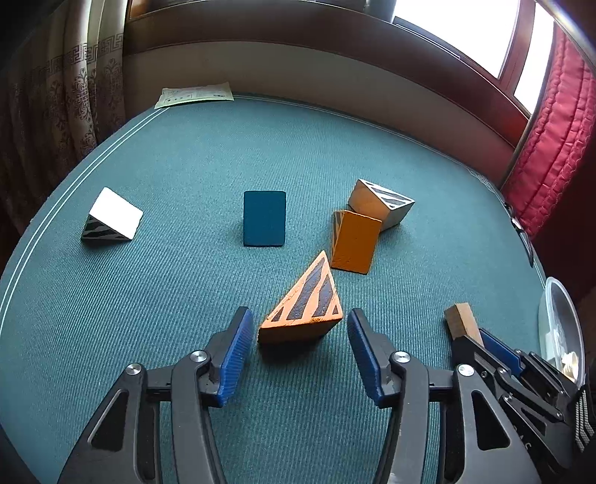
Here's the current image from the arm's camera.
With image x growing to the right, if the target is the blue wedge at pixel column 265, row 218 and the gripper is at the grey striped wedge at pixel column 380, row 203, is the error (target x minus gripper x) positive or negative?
negative
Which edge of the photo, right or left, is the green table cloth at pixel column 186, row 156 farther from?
right
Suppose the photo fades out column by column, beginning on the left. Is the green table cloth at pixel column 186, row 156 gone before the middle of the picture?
yes
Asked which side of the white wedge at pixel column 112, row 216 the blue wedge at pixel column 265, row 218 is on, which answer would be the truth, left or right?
right
